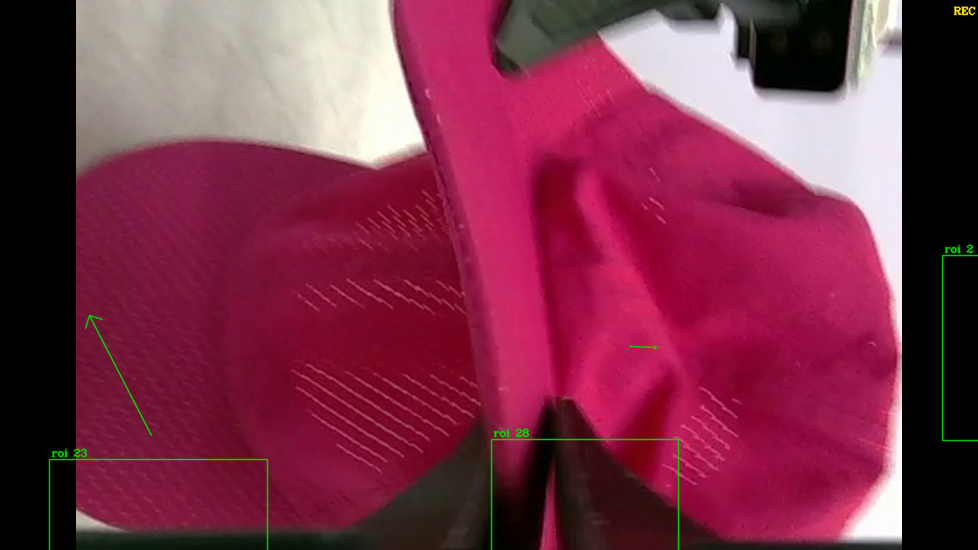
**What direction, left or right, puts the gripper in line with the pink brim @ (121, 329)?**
left

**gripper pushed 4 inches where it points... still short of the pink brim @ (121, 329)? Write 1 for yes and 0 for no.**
0

